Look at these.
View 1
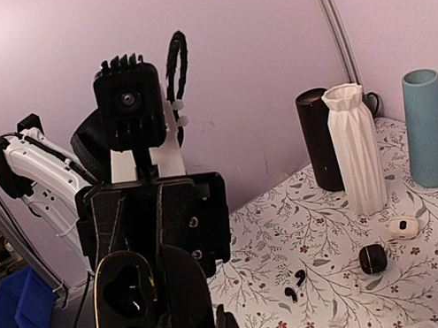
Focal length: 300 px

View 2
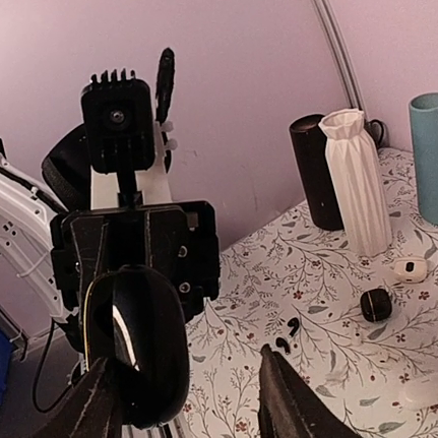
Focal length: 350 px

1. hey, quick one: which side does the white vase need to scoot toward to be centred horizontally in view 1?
left
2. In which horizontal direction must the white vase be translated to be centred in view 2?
left
